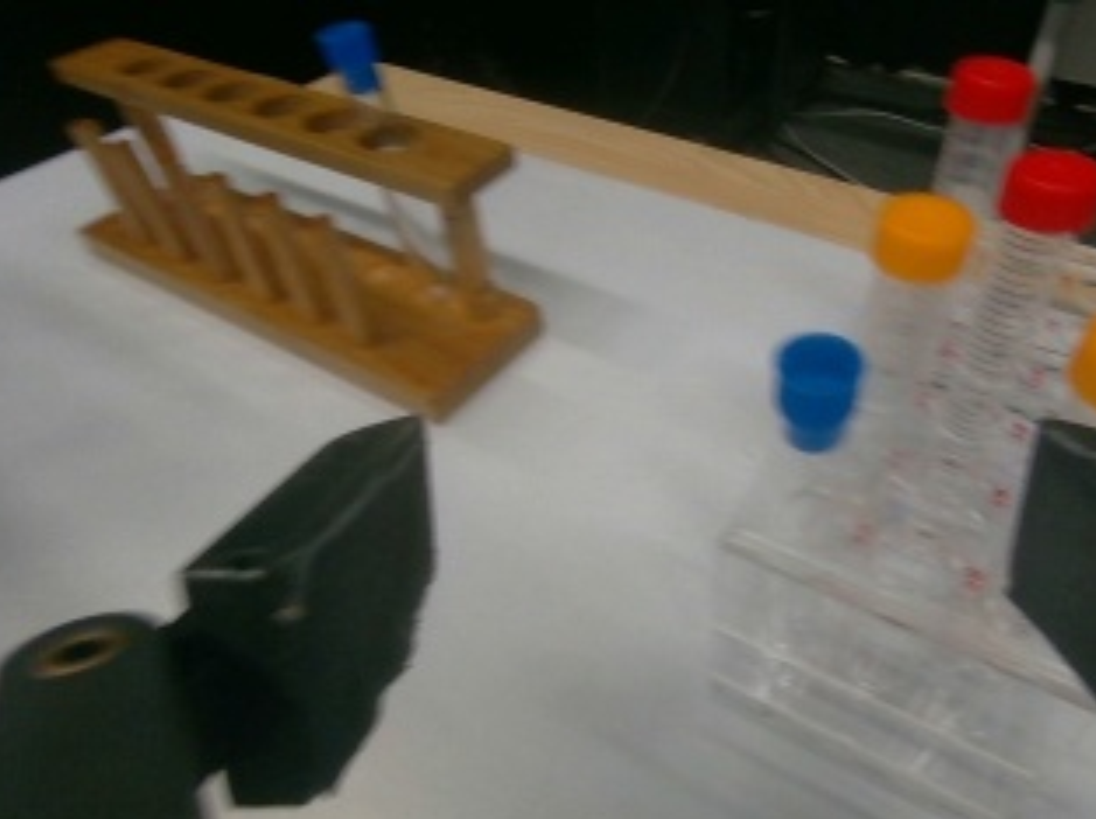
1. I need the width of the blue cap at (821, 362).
~0.5 inches
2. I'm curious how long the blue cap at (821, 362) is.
~0.9 inches
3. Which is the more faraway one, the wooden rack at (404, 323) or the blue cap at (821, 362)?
The wooden rack
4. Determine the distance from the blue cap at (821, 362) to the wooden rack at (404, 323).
~8.7 inches
